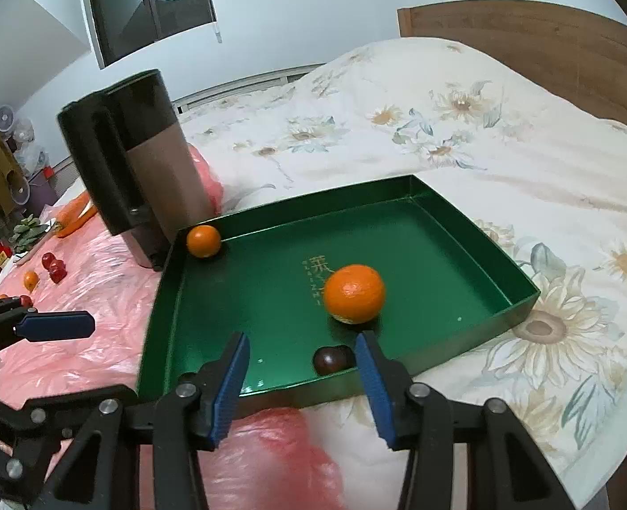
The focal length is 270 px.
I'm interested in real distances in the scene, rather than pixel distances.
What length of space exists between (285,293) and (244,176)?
0.277 meters

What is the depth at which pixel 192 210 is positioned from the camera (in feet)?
1.060

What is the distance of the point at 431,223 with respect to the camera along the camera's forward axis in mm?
288

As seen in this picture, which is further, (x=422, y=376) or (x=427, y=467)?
(x=422, y=376)

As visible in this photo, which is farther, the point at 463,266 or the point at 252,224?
the point at 252,224

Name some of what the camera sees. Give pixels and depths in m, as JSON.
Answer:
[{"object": "tray", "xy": [466, 253], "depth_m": 0.243}, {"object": "carrot", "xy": [74, 217], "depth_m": 0.466}, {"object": "larger orange", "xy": [355, 294], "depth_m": 0.180}, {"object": "floral quilt", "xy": [488, 146], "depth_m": 0.394}, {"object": "tall dark jug-like appliance", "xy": [142, 160], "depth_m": 0.241}]

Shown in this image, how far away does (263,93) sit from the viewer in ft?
3.773

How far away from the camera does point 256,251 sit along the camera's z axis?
0.947 ft

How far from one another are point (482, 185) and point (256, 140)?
19.02 inches

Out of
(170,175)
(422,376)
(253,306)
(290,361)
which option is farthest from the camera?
(170,175)

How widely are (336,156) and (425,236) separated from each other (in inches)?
9.29

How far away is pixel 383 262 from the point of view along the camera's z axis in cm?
25.0

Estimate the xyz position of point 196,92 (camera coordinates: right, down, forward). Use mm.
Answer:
(-833, -1192, 1597)

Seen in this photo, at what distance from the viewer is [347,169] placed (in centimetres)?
39.4

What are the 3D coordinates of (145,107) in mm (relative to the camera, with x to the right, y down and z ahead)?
(-176, -160, 219)

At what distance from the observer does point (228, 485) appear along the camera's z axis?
106mm

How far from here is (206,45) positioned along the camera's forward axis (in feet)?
4.530

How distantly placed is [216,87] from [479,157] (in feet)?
6.212
